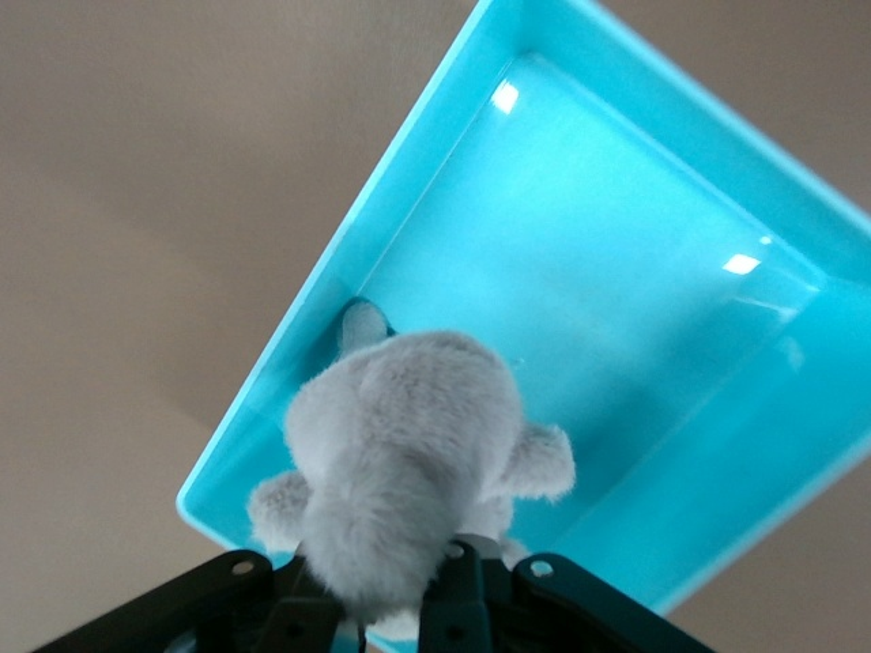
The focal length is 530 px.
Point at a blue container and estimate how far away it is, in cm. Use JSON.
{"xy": [566, 207], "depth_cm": 31.4}
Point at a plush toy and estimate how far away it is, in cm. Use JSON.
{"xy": [413, 442], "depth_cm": 12.3}
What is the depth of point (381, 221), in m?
0.28
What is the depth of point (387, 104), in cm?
30.9
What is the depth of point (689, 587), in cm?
26.2
